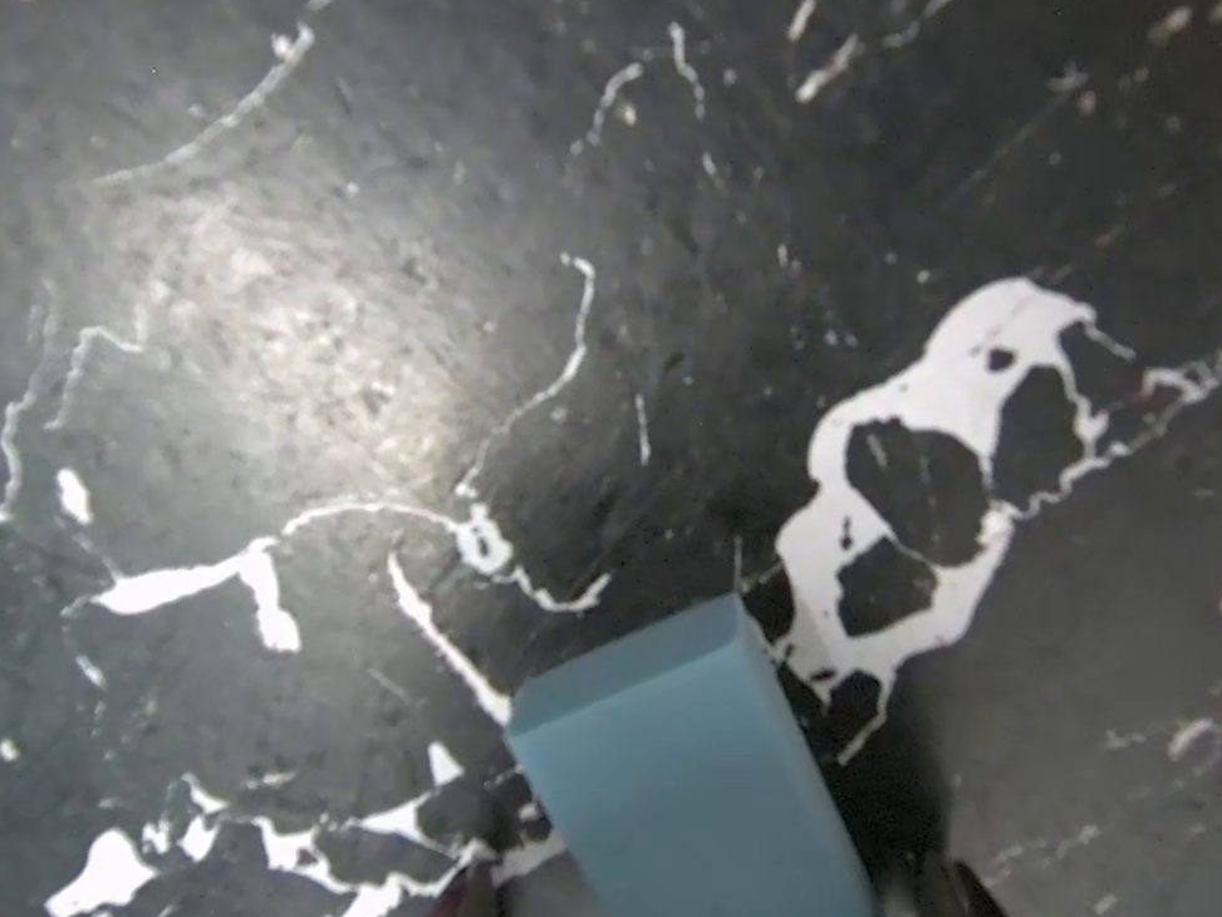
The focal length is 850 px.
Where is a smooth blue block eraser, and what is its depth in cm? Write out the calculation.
Position in the image: (656, 739)
Endpoints: (593, 888), (825, 785)
Apparent size = sqrt((825 - 593)^2 + (888 - 785)^2) = 254 px
True size: about 2.5 cm
Depth = focal length * true size / apparent size = 850 * 2.5 / 254 = 8.4 cm
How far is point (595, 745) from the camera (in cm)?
7.9
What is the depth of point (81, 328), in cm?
7.6
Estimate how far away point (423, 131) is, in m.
0.07
